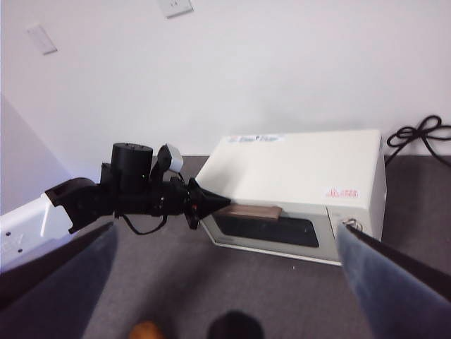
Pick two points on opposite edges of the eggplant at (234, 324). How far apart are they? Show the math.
Actual size ~ 10.3 cm
Edge pixels: (210, 324), (260, 324)
Size in pixels = 260 - 210 = 50 px
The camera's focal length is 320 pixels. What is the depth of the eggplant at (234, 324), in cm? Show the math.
Distance from the camera = focal length * actual size / size in pixels = 320 * 10.3 / 50 = 65.9 cm
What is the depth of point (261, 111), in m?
0.924
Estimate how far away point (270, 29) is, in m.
0.753
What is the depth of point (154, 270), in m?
0.799
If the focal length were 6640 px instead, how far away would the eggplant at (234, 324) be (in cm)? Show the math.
Distance from the camera = focal length * actual size / size in pixels = 6640 * 10.3 / 50 = 1367.8 cm
